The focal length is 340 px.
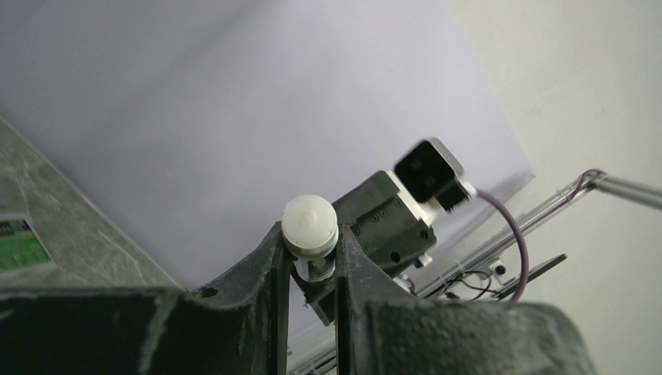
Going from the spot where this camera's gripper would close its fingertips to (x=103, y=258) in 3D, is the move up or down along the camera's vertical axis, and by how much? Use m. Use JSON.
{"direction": "down", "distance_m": 0.116}

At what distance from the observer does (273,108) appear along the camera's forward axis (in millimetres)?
745

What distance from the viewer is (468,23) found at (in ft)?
2.631

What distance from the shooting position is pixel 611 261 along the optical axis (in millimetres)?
1046

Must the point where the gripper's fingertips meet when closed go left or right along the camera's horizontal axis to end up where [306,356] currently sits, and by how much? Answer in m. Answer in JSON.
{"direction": "left", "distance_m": 0.037}

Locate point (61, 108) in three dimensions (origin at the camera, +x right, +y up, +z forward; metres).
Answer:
(-0.575, 0.172, 0.712)

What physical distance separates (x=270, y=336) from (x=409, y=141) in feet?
2.563

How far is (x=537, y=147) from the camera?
35.97 inches

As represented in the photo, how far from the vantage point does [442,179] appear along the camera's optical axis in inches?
10.60

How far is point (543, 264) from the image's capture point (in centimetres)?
69.5

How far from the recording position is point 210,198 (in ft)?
2.583

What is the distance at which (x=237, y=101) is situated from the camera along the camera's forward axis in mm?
735

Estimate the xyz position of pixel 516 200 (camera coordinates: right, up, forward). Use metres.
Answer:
(0.528, -0.030, 0.949)

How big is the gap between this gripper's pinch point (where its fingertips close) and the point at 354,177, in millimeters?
676

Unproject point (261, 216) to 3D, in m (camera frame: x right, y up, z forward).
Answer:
(-0.165, -0.065, 0.810)

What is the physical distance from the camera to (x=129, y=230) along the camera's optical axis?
79.1 cm

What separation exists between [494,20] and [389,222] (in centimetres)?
79.7

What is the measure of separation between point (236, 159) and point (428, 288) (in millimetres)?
563

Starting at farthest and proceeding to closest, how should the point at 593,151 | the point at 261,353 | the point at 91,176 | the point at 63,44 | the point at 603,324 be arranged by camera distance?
1. the point at 603,324
2. the point at 593,151
3. the point at 91,176
4. the point at 63,44
5. the point at 261,353

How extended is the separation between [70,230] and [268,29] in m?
0.552

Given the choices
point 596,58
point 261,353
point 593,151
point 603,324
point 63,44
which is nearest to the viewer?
point 261,353

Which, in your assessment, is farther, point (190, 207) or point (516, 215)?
point (516, 215)

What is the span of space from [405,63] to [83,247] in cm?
75.8

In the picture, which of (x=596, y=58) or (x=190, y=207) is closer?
(x=190, y=207)

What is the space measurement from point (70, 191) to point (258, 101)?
429 mm

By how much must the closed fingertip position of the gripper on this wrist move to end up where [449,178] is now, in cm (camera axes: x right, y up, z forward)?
(10.0, 2.6, 11.6)

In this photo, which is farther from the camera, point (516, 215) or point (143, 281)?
point (516, 215)
